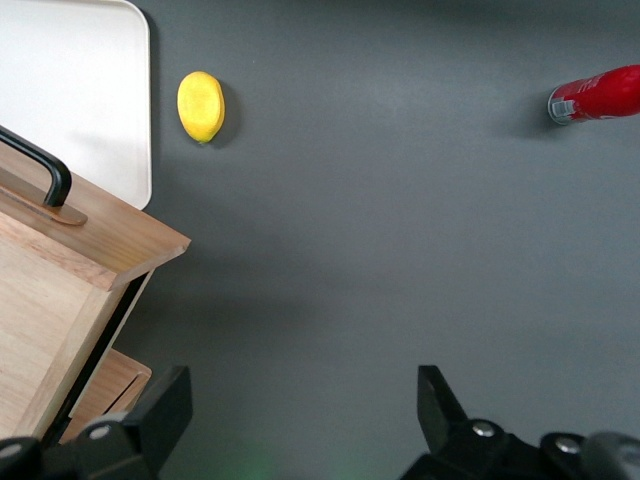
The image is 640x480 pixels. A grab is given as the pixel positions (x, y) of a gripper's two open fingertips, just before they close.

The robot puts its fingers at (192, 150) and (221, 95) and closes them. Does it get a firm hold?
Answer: No

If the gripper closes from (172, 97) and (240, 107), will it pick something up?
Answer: Yes

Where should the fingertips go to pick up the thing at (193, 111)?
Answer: [[175, 103], [238, 111]]

